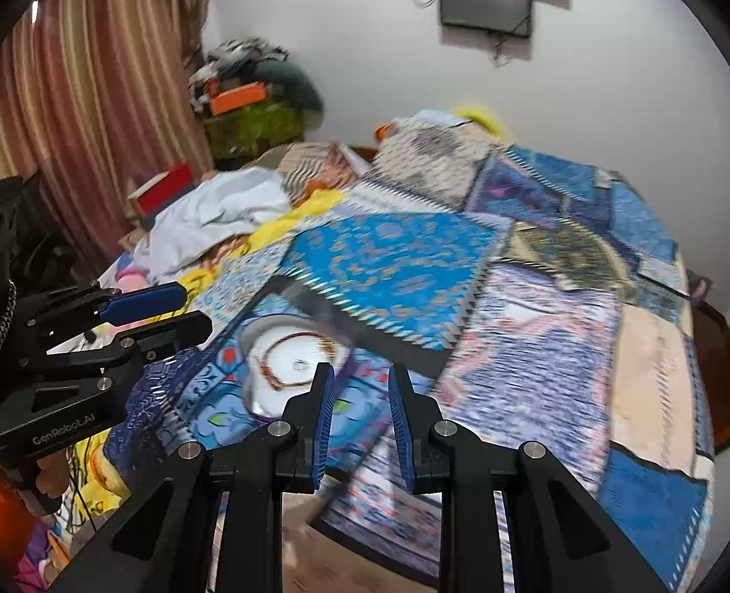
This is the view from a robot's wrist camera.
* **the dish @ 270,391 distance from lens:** 216mm
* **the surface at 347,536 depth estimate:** 124mm
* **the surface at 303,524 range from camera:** 130mm
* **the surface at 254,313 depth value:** 289mm
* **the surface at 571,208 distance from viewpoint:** 510mm
